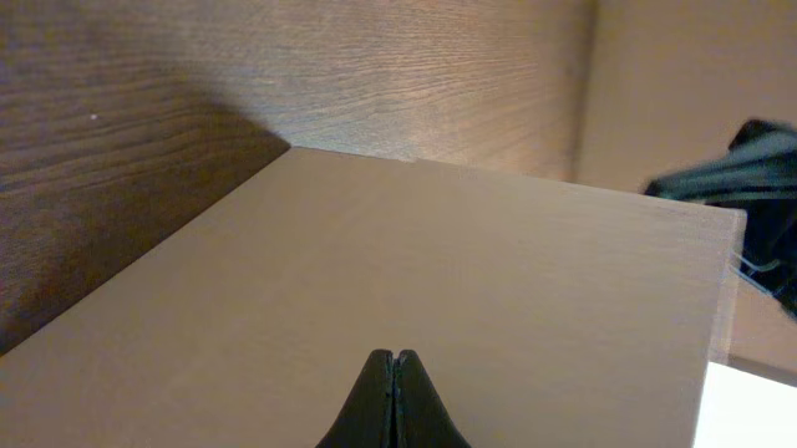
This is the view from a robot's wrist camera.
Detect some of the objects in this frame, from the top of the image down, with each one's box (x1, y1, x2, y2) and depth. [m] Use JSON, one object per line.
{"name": "beige cardboard box", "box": [577, 0, 797, 383], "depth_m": 0.735}
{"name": "beige cardboard box", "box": [0, 149, 743, 448], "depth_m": 0.124}

